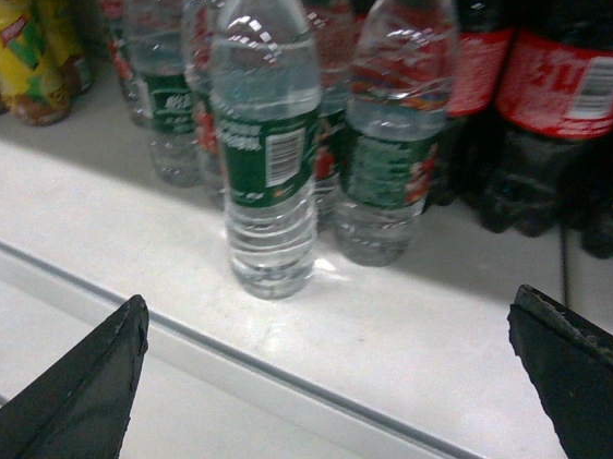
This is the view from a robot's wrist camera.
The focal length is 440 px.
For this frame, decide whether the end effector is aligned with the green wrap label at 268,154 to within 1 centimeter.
No.
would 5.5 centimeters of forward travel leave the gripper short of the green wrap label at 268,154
Yes.
